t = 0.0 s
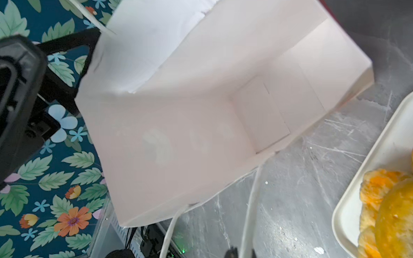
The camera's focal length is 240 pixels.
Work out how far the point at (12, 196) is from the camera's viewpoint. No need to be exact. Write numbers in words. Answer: twenty-four inches
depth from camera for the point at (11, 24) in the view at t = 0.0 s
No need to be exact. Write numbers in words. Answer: nineteen inches
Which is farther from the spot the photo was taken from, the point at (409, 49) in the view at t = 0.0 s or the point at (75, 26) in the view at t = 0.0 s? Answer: the point at (75, 26) in the view at t = 0.0 s
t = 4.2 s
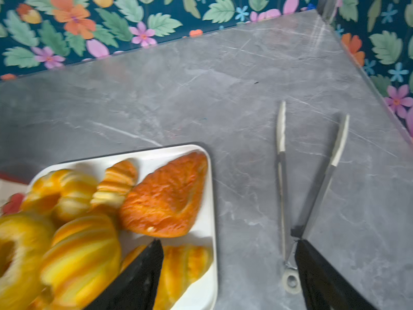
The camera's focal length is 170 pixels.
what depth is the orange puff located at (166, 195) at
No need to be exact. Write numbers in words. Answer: nine inches
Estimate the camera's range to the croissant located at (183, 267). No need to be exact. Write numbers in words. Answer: eight inches
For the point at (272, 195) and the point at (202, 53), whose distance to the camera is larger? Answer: the point at (202, 53)
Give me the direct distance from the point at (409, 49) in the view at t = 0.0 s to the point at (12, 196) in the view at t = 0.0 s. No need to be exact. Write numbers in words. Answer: thirty-two inches
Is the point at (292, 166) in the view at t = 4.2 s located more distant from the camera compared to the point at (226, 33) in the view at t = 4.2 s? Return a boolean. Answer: false
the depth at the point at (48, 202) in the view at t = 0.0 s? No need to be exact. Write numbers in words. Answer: twenty-six inches
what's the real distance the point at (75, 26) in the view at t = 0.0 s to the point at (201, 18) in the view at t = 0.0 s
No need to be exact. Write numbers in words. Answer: nineteen inches
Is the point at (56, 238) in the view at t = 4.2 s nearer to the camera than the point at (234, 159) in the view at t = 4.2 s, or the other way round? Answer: the point at (56, 238) in the view at t = 4.2 s
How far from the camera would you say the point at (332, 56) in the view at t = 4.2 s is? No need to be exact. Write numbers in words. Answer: thirteen inches
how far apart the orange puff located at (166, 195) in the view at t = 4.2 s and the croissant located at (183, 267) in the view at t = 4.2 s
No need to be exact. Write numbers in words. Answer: three inches
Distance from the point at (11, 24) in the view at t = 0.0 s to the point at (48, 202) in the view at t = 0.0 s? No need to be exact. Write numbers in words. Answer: sixteen inches
